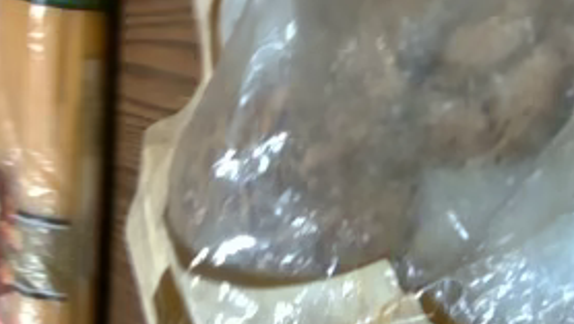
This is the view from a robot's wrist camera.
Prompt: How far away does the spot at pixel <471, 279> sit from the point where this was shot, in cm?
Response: 10.0 centimetres

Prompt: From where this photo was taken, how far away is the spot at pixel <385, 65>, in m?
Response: 0.116 metres

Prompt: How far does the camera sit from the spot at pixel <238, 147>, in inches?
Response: 5.3 inches

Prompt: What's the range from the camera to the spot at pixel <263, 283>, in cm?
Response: 13.0 centimetres

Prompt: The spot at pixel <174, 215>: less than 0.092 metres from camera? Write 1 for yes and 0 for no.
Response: 0

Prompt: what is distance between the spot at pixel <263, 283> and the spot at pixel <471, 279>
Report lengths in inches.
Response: 1.8 inches

